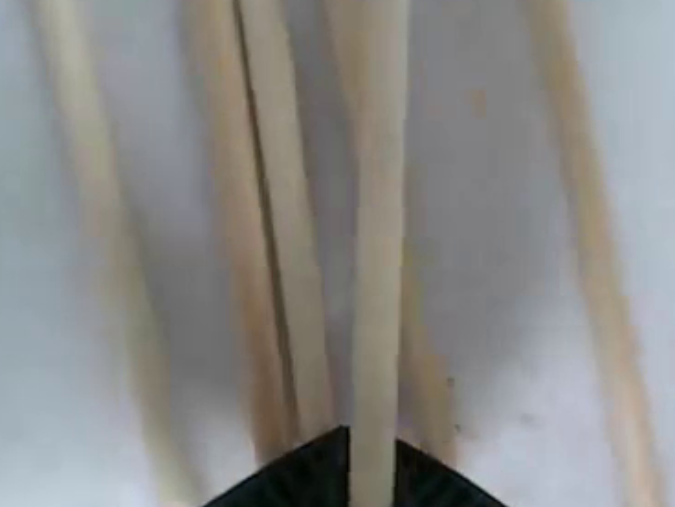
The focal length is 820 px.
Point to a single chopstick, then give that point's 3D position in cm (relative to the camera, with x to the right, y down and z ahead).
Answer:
(380,252), at (0.7, 0.0, 13.2)

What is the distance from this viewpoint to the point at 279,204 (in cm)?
13.6

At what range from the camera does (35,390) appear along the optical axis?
0.142 metres

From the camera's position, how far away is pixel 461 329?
0.142 m

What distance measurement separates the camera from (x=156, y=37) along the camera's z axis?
0.441 ft

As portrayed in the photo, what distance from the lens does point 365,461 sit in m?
0.127

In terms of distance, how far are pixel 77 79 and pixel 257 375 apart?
55 mm

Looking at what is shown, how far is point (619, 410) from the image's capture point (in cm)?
14.6

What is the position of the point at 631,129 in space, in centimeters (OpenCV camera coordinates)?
(5.0, -2.1, 13.8)

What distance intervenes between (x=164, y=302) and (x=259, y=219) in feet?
0.070

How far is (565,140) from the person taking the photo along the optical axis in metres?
0.138

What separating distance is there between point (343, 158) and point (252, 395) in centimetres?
4.4

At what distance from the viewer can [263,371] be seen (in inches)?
5.64

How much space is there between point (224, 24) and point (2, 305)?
0.058m

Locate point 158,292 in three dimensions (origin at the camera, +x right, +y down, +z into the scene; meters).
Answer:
(-0.030, 0.007, 0.140)
